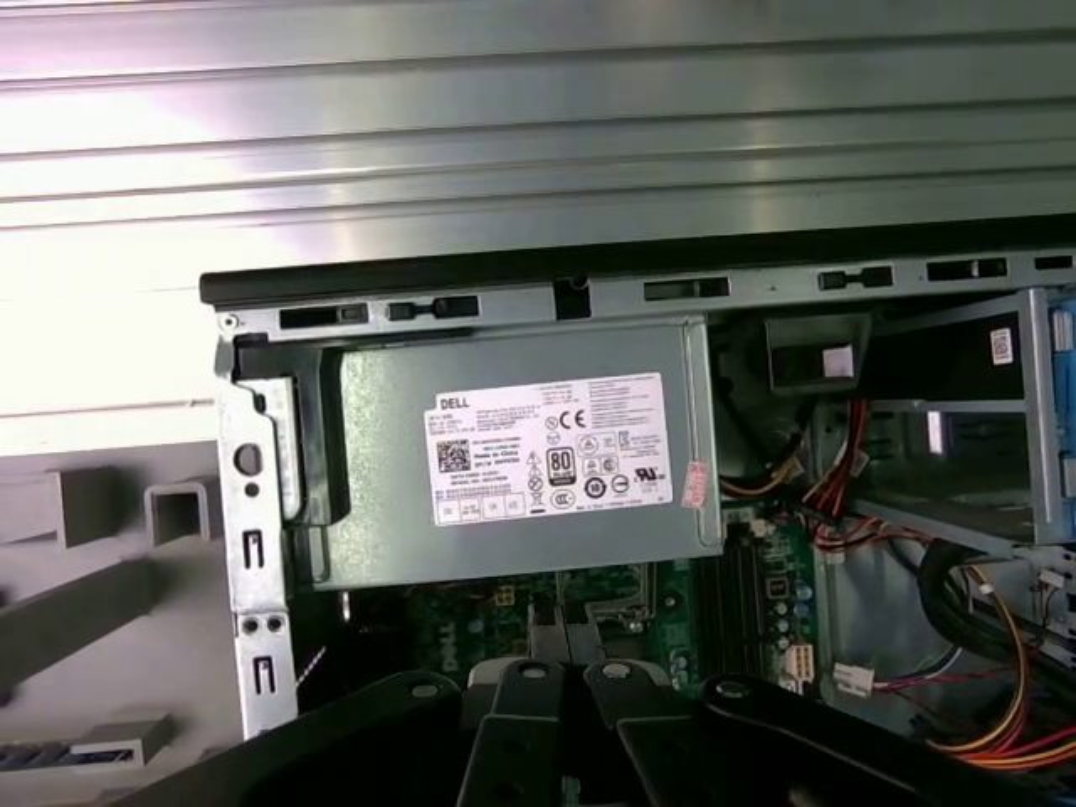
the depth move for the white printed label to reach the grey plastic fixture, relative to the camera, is farther
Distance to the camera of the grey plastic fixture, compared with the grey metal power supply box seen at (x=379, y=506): farther.
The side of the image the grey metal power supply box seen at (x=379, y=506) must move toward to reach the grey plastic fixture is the left.
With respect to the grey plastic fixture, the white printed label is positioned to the right in the frame.
